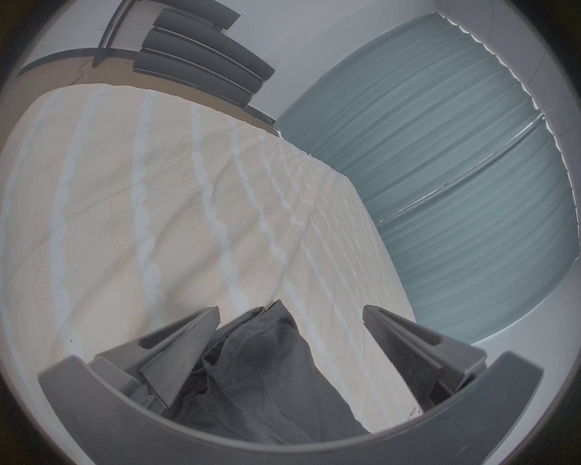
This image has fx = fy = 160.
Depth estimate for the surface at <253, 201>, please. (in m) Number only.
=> 0.213
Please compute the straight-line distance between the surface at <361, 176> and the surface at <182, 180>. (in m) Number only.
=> 1.525
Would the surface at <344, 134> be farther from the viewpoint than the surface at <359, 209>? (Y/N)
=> Y
